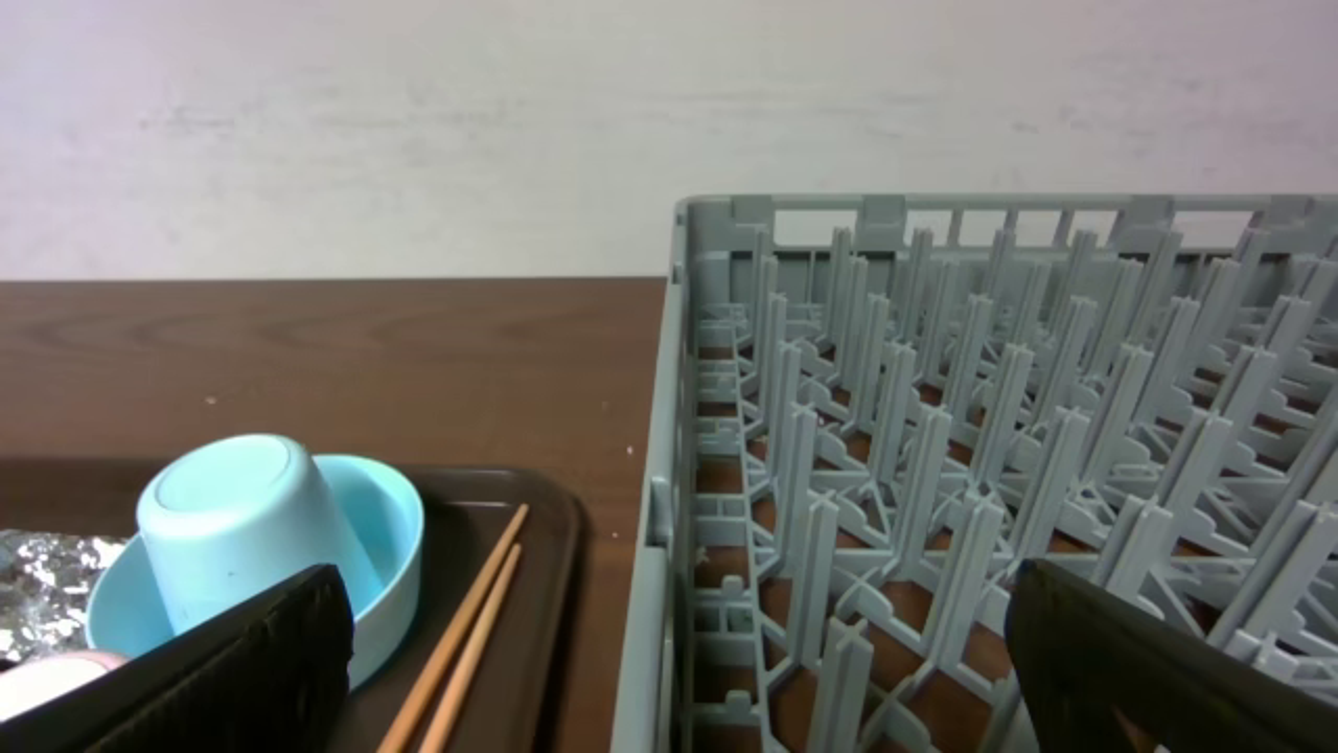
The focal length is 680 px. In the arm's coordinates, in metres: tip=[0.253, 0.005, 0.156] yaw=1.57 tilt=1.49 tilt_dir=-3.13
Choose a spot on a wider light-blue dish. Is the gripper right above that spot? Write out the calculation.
Wider light-blue dish: at (377, 555)
Spot straight below the gripper: below the image
Error right in the image ≈ -0.137 m
Error up in the image ≈ 0.160 m
Image right, in the arm's axes = (cos(yaw), sin(yaw)) = (cos(1.57), sin(1.57)) = (0.001, 1.000)
Image up, in the arm's axes = (-sin(yaw), cos(yaw)) = (-1.000, 0.001)
Move = error right × image right + error up × image up = -0.137 × (0.001, 1.000) + 0.160 × (-1.000, 0.001) = (-0.160, -0.137) m
Goal = tip + move = (0.253, 0.005) + (-0.160, -0.137) = (0.093, -0.132) m
Length of the move = √((-0.160)² + (-0.137)²) = 0.211 m
Lined up (within 0.02 m)? 0.211 ≥ 0.02, so no
